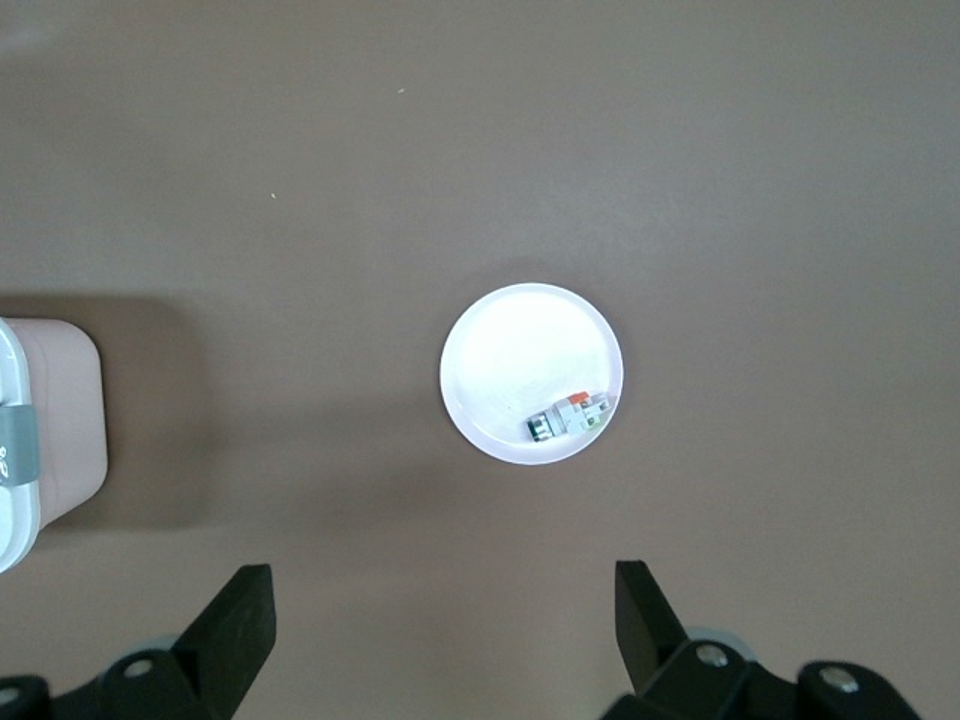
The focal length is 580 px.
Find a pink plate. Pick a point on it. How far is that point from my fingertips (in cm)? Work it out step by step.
Where the fingertips would meet: pixel (445, 573), depth ≈ 16.4 cm
Pink plate: pixel (501, 351), depth ≈ 59.7 cm
Ahead = object depth − fingertip depth = 59.7 − 16.4 = 43.3 cm
Right of the fingertips ≈ 3.0 cm
Down from the fingertips ≈ -7.1 cm
Total distance = √(ahead² + right² + down²) = √(43.3² + 3.0² + (-7.1)²) = 44.0 cm
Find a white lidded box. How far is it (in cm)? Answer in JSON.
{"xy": [38, 435], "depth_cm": 47.8}
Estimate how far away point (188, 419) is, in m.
0.617
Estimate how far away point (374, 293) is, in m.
0.598
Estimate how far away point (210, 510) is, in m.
0.627
